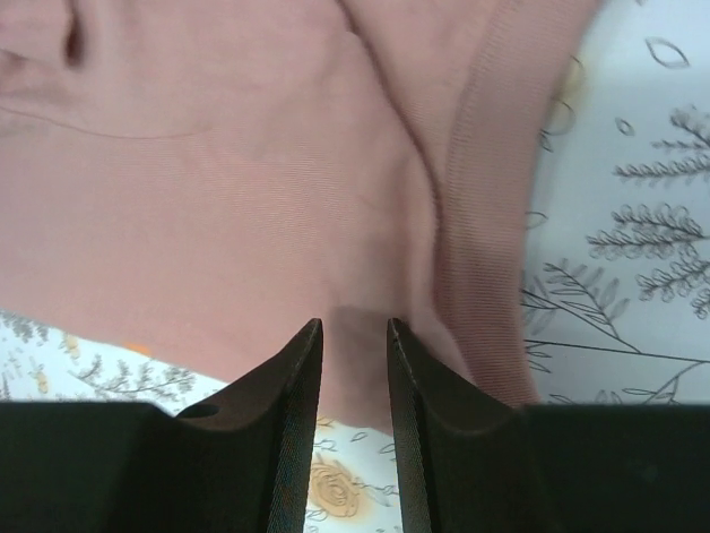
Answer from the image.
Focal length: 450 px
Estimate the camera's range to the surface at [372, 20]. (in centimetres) 13 centimetres.
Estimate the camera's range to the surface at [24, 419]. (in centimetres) 3 centimetres.
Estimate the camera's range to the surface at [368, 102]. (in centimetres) 14 centimetres.
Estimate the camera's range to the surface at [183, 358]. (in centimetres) 21 centimetres.
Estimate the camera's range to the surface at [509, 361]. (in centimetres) 14 centimetres.
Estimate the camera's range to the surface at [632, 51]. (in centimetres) 11 centimetres.
